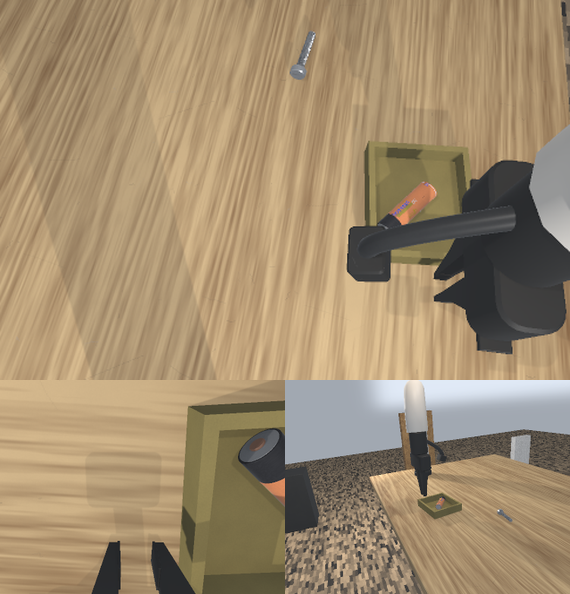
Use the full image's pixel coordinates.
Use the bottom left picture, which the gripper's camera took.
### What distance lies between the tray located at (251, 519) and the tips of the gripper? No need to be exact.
3 inches.

